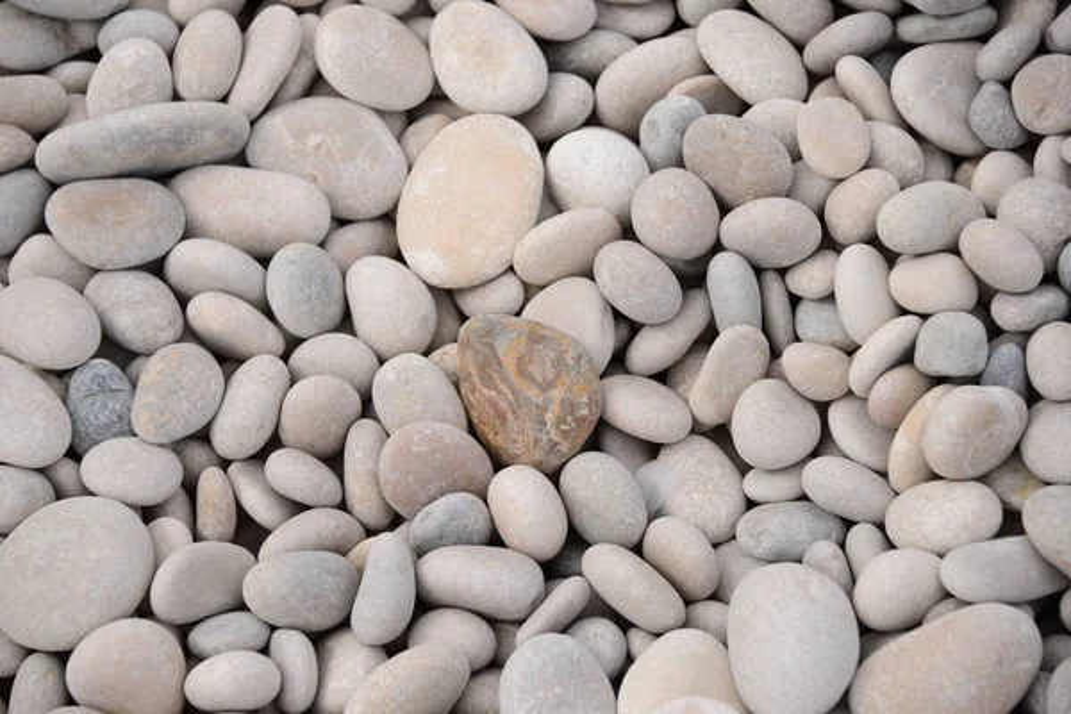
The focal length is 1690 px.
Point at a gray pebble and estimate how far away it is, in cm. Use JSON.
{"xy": [302, 589], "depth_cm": 56.9}
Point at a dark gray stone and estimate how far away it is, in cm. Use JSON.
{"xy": [99, 404], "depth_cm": 61.2}
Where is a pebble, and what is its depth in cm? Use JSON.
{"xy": [143, 141], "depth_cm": 63.2}
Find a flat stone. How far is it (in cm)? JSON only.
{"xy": [527, 391], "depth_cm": 61.3}
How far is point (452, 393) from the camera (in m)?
0.629
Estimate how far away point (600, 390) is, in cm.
62.3
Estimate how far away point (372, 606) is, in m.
0.561
